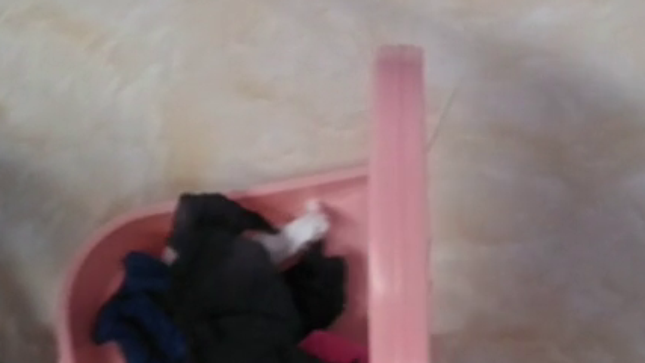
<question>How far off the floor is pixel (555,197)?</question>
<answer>0.000 metres</answer>
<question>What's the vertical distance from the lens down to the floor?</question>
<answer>0.280 metres</answer>
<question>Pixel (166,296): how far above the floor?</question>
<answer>0.024 metres</answer>
